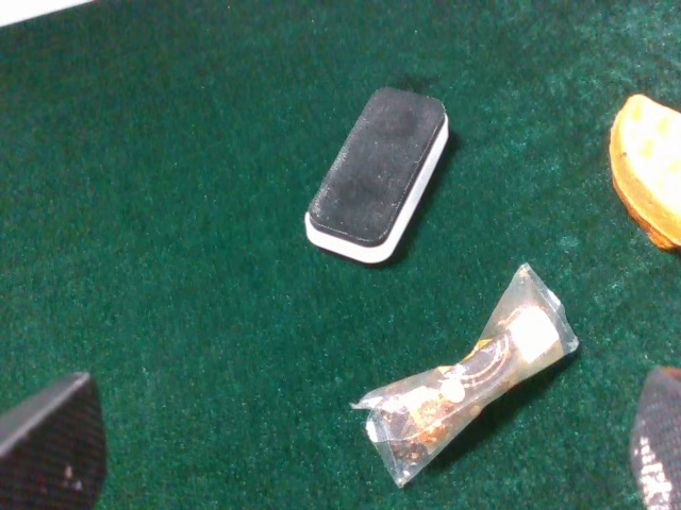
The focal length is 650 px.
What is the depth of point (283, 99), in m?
0.503
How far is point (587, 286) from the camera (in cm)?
39.5
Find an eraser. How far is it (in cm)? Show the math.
Location: (360, 211)
Endpoints: (339, 153), (421, 195)
Size in pixels = √((421 − 339)² + (195 − 153)²) = 92 px
Actual size ≈ 6.1 cm
Depth = focal length × actual size ÷ size in pixels = 650 × 6.1 ÷ 92 = 43.1 cm
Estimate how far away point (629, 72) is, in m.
0.487
